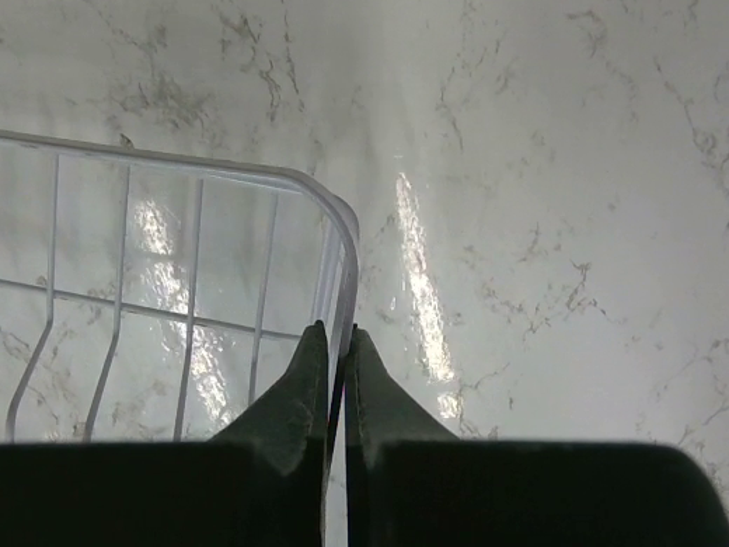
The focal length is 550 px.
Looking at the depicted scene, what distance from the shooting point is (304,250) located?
257 millimetres

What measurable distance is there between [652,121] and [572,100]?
3.7 centimetres

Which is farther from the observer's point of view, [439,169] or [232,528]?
[439,169]

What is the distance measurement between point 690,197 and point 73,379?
0.311m

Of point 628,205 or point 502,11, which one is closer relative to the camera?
point 502,11

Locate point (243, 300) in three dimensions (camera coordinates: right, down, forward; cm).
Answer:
(-5.9, 1.3, 26.4)

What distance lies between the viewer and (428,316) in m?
0.268

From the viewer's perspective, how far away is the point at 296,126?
9.44 inches

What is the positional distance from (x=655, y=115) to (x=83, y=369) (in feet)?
0.973

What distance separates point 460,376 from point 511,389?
0.027 m

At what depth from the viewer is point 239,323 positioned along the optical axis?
0.877ft

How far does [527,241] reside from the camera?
10.13 inches

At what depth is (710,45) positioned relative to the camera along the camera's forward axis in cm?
23.3

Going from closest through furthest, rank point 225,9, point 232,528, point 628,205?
point 232,528, point 225,9, point 628,205

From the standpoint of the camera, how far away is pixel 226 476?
0.033 metres

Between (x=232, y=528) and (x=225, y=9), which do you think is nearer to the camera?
(x=232, y=528)

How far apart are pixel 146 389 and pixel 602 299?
23.1cm

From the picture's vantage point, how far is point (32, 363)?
10.70 inches

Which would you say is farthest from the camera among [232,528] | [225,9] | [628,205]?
[628,205]

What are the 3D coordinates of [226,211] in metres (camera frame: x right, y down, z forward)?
(-0.064, -0.029, 0.250)

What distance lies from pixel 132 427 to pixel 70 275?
86 millimetres

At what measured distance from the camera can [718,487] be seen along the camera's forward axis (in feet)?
0.985

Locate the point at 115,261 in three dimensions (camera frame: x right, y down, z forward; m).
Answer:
(-0.119, -0.006, 0.257)
